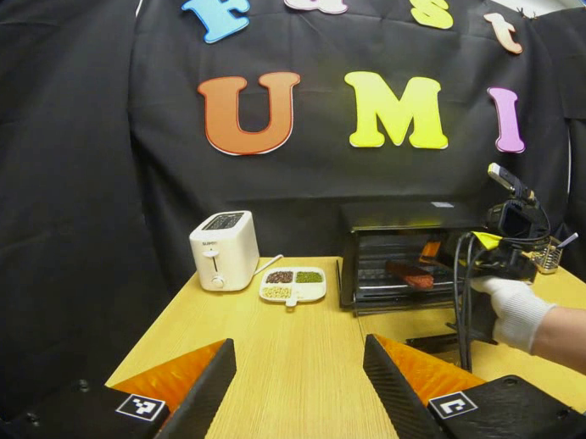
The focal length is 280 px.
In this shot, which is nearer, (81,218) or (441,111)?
(81,218)

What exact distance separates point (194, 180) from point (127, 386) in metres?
0.76

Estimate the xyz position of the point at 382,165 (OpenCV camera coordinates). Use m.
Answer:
(0.264, -0.184, 0.762)

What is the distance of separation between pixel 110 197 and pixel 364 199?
0.74 meters

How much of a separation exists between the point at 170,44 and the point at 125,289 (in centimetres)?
91.0

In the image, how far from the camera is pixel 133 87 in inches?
25.64

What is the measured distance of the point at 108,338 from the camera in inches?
23.73

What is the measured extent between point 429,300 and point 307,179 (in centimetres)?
49.7

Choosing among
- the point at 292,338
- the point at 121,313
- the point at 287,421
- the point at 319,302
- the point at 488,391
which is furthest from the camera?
the point at 121,313

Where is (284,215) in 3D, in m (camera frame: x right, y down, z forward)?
(-0.025, -0.013, 0.795)

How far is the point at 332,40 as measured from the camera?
2.223ft

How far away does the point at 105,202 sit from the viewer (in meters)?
0.63

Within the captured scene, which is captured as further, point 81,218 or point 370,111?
point 370,111

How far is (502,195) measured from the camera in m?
0.75

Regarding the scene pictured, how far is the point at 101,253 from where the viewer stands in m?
0.62

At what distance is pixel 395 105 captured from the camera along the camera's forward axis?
725 millimetres

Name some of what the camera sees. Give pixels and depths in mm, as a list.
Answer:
- toaster (224,250): 555 mm
- snack tray (293,285): 577 mm

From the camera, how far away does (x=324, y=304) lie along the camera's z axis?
0.52 m
